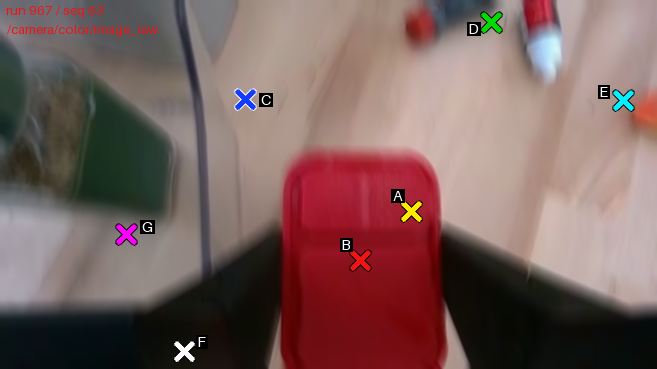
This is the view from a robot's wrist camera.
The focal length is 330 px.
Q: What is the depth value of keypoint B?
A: Roughly 0.094 m from the viewpoint.
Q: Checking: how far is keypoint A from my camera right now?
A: 0.097 m from the camera.
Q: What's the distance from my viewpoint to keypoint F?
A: 0.047 m.
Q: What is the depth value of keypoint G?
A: Around 0.168 m.
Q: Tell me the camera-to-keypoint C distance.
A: About 0.186 m.
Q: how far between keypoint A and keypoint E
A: That's roughly 0.201 m.
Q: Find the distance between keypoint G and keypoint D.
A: Roughly 0.244 m.
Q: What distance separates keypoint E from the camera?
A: The camera is 0.205 m from keypoint E.
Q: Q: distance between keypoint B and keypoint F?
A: 0.056 m or so.
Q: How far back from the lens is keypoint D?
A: Looks like 0.207 m.
